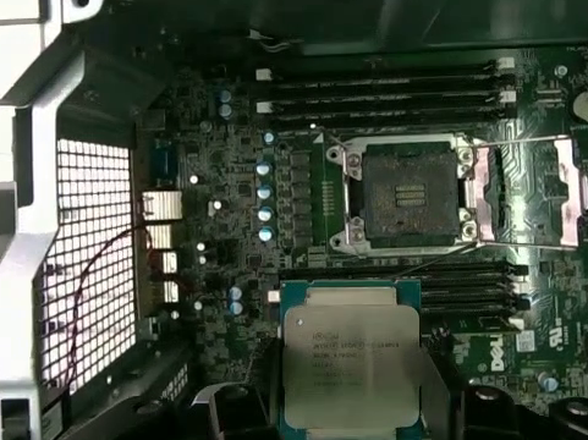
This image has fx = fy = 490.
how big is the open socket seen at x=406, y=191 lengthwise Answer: Around 137 millimeters
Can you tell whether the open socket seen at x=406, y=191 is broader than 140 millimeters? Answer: No
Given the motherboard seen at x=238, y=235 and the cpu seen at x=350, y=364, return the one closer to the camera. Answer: The cpu
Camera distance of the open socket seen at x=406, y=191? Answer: Around 306 millimeters
